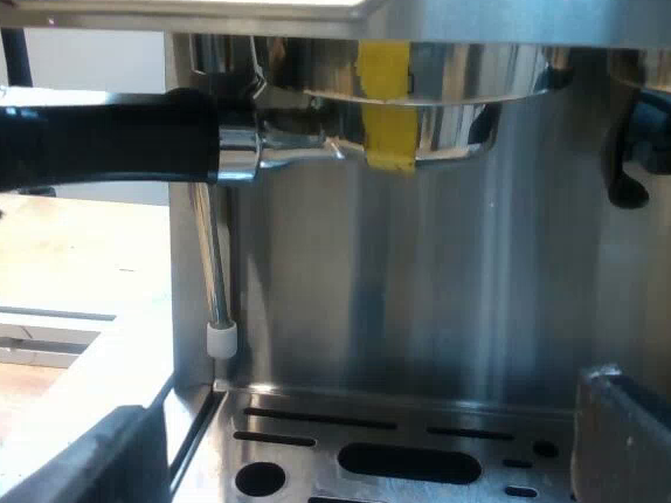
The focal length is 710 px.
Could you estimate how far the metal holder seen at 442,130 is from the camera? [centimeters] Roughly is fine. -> 20 centimeters
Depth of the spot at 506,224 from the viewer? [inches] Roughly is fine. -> 11 inches
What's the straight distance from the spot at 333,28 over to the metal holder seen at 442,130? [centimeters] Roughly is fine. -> 6 centimeters
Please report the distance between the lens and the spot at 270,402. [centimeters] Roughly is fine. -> 31 centimeters
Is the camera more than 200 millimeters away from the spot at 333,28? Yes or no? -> No
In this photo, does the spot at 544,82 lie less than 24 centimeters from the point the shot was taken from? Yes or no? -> Yes
